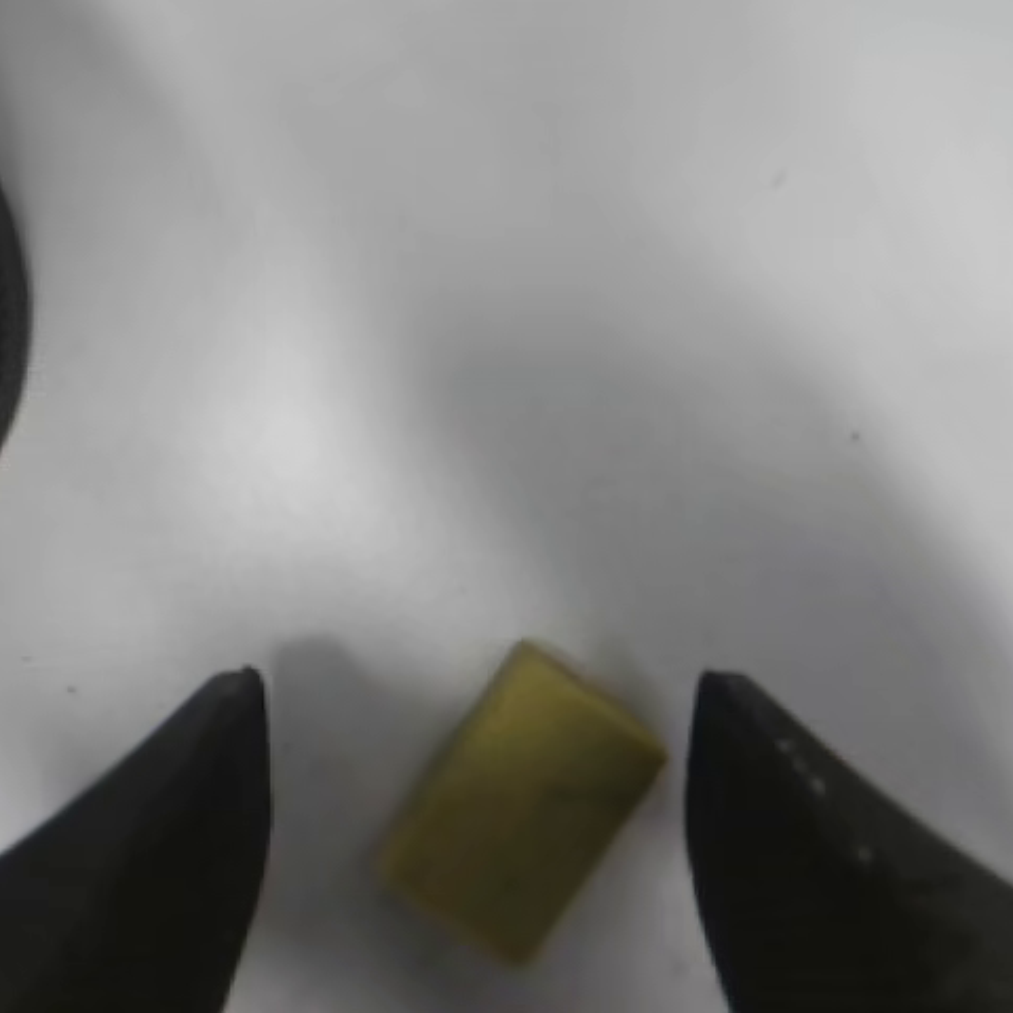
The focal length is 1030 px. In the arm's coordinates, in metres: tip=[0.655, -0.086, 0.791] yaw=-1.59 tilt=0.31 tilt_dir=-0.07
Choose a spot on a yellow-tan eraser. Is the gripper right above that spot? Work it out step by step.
Yellow-tan eraser: pixel (522, 803)
Where the gripper would land: (475, 744)
Error right in the picture ≈ 0.005 m
Error up in the picture ≈ -0.008 m
Picture right, in the arm's axes = (cos(yaw), sin(yaw)) = (cos(-1.59), sin(-1.59)) = (-0.019, -1.000)
Picture up, in the arm's axes = (-sin(yaw), cos(yaw)) = (1.000, -0.019)
Move = error right · picture right + error up · picture up = 0.005 · (-0.019, -1.000) + (-0.008) · (1.000, -0.019) = (-0.008, -0.005) m
Target = tip + move = (0.655, -0.086) + (-0.008, -0.005) = (0.647, -0.091) m
Distance to move = √((-0.008)² + (-0.005)²) = 0.009 m
Lined up (within 0.02 m)? 0.009 < 0.02, so yes
